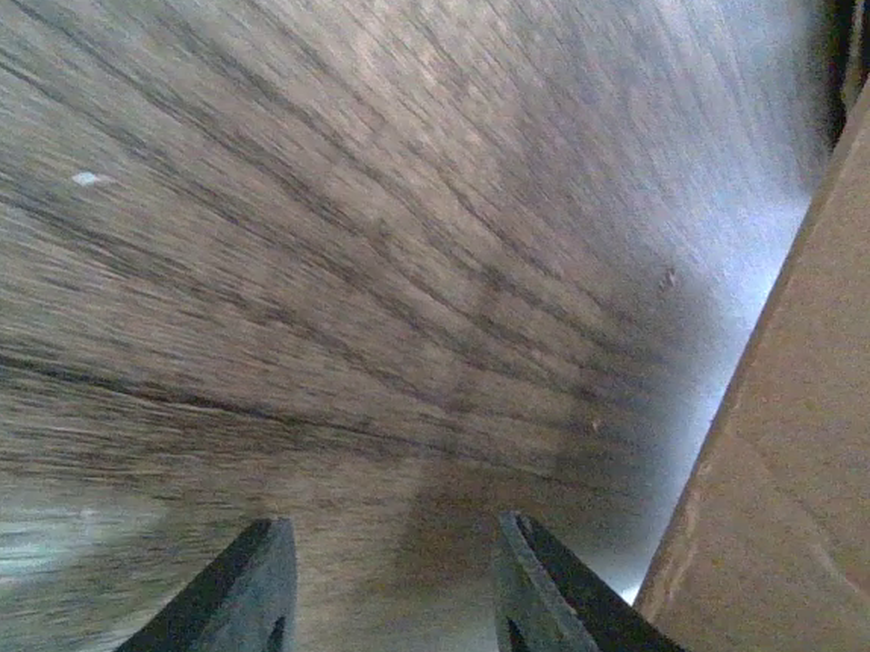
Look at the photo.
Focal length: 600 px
### you're the gripper. is the wood grain @ 420,260 less than 10 centimeters from your fingertips? (yes/no)
yes

